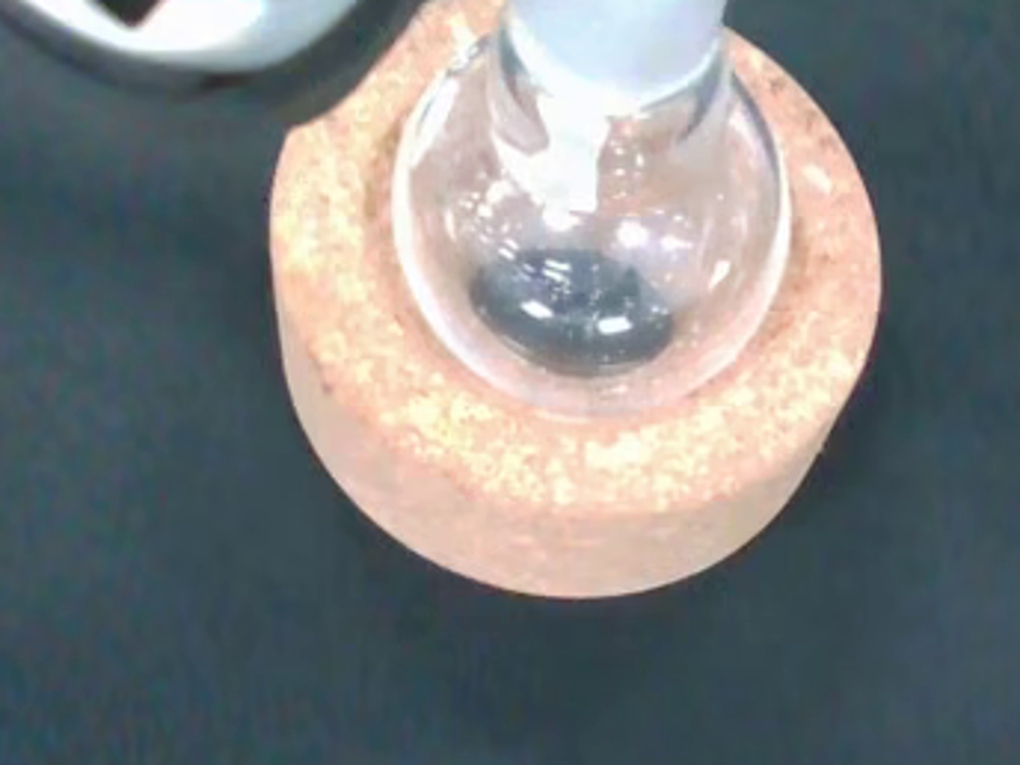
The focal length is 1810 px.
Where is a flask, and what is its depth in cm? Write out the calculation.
Pixel: (591, 214)
Endpoints: (395, 174), (784, 174)
Apparent size = 784 - 395 = 389 px
Actual size ≈ 4.8 cm
Depth = focal length × actual size / apparent size = 1810 × 4.8 / 389 = 22.3 cm
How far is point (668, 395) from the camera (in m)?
0.228
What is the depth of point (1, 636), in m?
0.231
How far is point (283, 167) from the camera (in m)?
0.227
